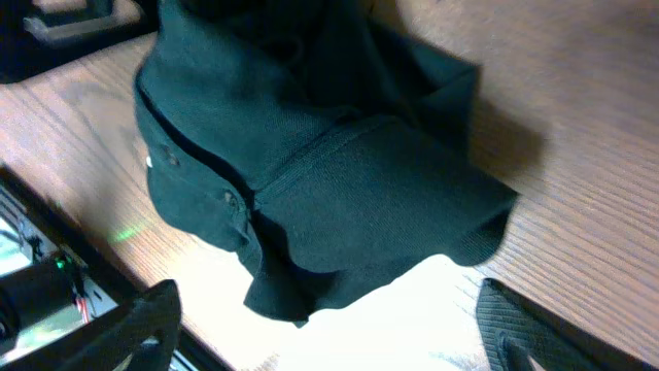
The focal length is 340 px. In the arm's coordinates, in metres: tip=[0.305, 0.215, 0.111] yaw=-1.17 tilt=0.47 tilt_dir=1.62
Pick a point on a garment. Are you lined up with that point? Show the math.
Garment: at (303, 109)
Where the gripper would land: (377, 241)
Error right in the picture ≈ -0.036 m
Error up in the picture ≈ 0.052 m
Picture right, in the arm's axes = (cos(yaw), sin(yaw)) = (cos(-1.17), sin(-1.17)) = (0.390, -0.921)
Picture up, in the arm's axes = (-sin(yaw), cos(yaw)) = (0.921, 0.390)
Move = error right * picture right + error up * picture up = -0.036 * (0.390, -0.921) + 0.052 * (0.921, 0.390) = (0.034, 0.053) m
Target = tip + move = (0.305, 0.215) + (0.034, 0.053) = (0.339, 0.268) m
Length of the move = sqrt(0.034^2 + 0.053^2) = 0.063 m
Lined up (within 0.02 m)? 0.063 >= 0.02, so no
